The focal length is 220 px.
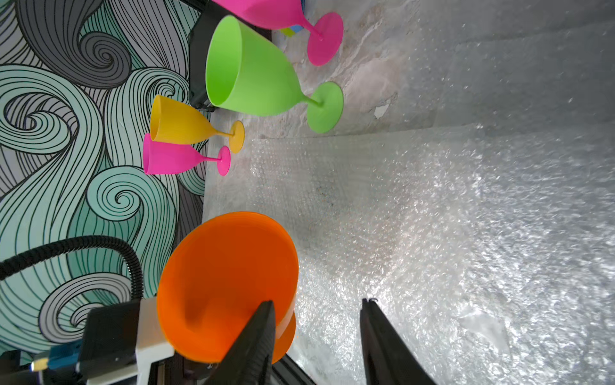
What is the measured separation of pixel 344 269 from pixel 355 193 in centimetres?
10.1

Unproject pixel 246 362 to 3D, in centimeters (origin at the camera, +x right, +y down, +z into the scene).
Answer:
(-2.0, 4.8, 6.4)

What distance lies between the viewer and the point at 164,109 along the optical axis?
1.264 feet

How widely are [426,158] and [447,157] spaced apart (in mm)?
20

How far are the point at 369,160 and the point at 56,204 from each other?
0.678 metres

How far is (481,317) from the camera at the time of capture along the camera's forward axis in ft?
0.661

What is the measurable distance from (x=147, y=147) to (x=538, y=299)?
62.6 cm

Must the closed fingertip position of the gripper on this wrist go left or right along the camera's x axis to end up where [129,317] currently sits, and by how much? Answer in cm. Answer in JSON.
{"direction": "left", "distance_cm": 11.9}

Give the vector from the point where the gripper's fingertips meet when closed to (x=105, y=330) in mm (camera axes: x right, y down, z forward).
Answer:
(-129, 30, 39)

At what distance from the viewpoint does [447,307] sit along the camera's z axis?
8.64 inches

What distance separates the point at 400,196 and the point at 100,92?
0.682 meters

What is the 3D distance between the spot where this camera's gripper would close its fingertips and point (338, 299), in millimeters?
234

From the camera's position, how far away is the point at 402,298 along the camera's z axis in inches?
9.81

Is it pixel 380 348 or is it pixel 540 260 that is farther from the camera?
pixel 540 260

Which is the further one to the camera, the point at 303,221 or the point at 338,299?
the point at 303,221

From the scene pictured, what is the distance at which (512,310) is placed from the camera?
18.8 centimetres

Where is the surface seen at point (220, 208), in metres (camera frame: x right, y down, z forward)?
(-0.237, 0.042, 0.562)

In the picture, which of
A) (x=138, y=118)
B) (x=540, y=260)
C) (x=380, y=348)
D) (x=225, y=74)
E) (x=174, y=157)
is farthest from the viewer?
(x=138, y=118)

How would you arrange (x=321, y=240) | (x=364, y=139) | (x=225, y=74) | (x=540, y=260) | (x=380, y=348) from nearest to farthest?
(x=380, y=348) → (x=540, y=260) → (x=225, y=74) → (x=364, y=139) → (x=321, y=240)

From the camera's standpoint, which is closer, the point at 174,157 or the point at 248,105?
the point at 248,105

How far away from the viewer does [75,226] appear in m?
0.506

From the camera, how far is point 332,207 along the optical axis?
0.320m

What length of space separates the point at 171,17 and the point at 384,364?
812 millimetres

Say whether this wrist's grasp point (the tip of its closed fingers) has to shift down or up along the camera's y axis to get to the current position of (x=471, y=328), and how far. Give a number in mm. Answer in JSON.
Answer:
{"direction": "down", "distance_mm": 71}

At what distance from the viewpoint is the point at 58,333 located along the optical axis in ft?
1.700

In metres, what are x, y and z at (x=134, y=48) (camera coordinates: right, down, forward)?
(-0.440, -0.329, 0.534)

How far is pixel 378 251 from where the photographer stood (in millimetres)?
271
